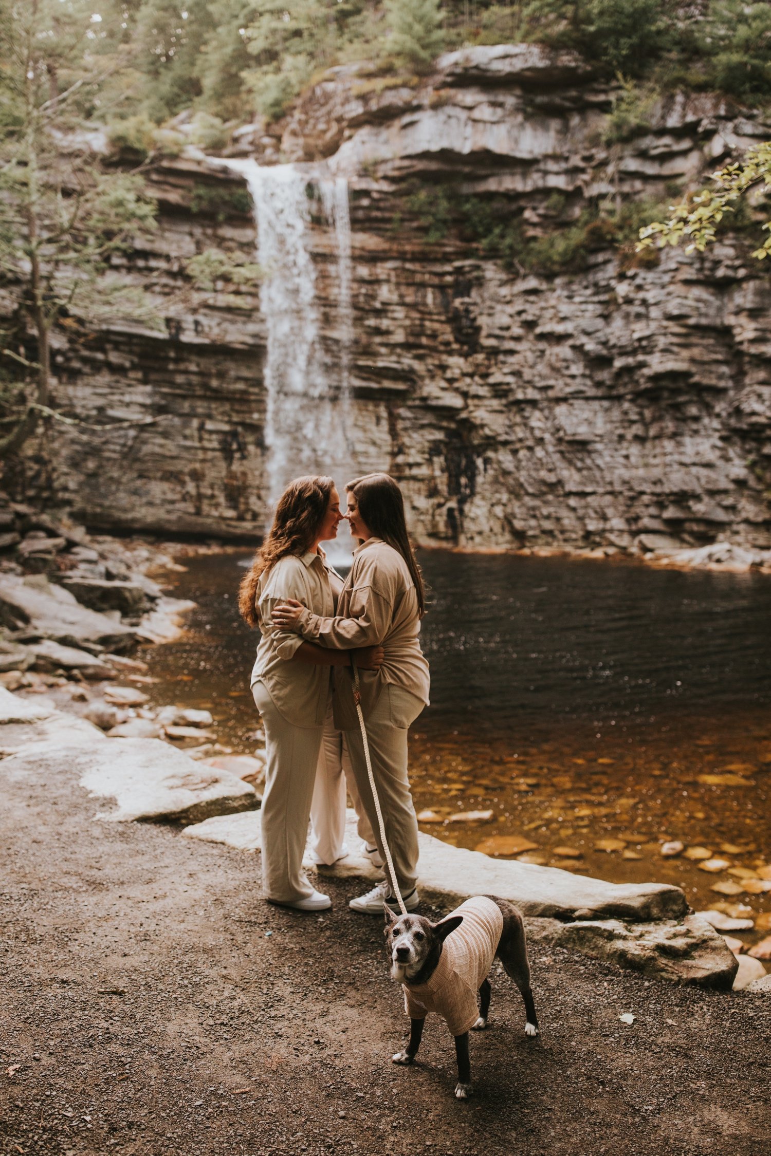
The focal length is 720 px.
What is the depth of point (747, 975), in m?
4.340
